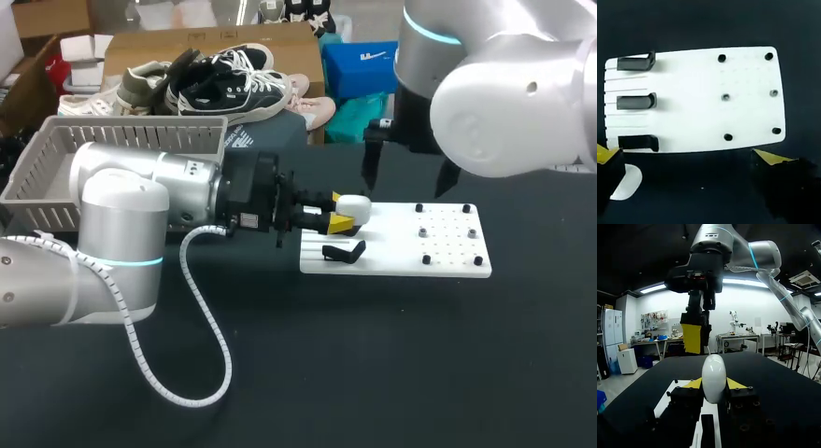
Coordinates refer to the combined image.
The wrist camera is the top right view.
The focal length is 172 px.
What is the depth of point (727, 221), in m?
0.23
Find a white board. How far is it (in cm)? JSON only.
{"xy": [700, 75], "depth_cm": 26.4}
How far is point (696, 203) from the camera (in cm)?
24.3
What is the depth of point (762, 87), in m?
0.25
